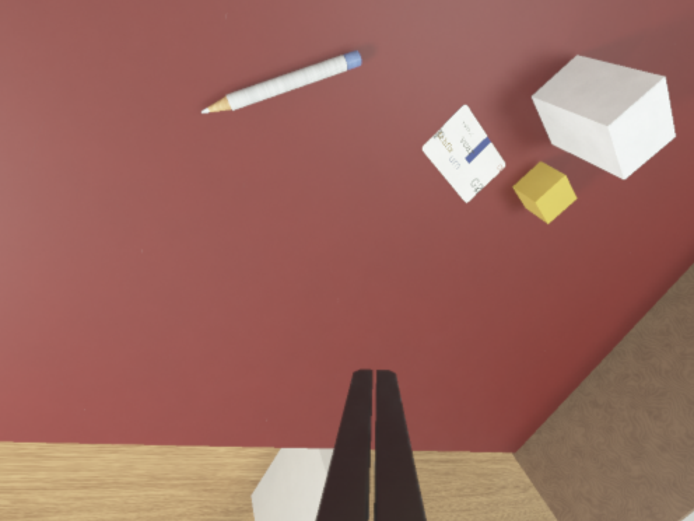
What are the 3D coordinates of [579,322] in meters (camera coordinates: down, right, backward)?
(0.097, 0.362, -0.629)

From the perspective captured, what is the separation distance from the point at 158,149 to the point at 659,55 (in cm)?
47.3

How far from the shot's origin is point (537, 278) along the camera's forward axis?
54.1 cm

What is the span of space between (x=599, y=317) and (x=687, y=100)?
0.32m

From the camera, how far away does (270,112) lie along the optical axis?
33.8 centimetres

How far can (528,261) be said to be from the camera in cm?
51.8

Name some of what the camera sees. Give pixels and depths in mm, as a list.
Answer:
- pen (287, 81): 320 mm
- card (463, 154): 408 mm
- block (544, 192): 415 mm
- box (606, 114): 328 mm

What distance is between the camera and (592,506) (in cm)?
67.2

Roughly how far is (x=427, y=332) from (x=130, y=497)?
1528mm

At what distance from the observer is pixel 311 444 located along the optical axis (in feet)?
1.91

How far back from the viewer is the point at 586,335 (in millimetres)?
656

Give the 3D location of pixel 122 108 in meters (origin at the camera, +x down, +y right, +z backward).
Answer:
(-0.102, -0.150, -0.310)

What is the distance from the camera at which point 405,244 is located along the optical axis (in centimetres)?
44.5

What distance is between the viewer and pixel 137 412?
458mm
